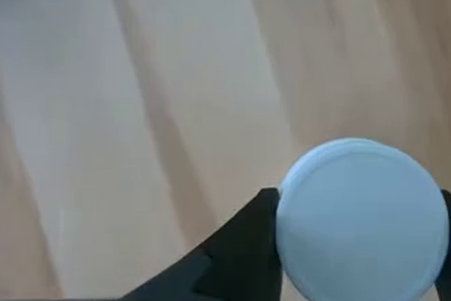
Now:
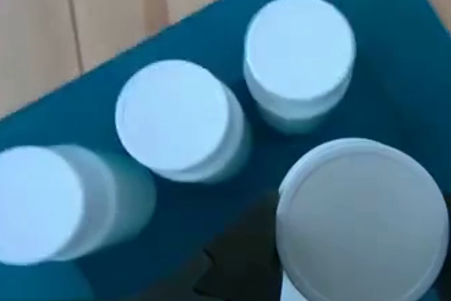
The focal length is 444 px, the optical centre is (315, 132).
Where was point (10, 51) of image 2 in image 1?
out of view
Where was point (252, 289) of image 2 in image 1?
on the gripper
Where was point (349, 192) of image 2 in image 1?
moved
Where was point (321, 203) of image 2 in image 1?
moved
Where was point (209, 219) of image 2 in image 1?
out of view
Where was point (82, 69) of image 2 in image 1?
out of view
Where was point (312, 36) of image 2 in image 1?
out of view
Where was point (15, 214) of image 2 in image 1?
out of view
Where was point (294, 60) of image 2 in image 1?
out of view
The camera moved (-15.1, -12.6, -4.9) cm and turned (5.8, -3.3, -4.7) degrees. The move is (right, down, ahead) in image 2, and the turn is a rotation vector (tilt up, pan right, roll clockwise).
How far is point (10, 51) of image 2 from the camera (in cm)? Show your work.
Match in image 1: out of view, so can't triangulate
Estimated depth ≈ 20.8 cm
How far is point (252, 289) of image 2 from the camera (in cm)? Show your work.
Match in image 1: it moves with the camera, so can't triangulate
Estimated depth ≈ 7.2 cm
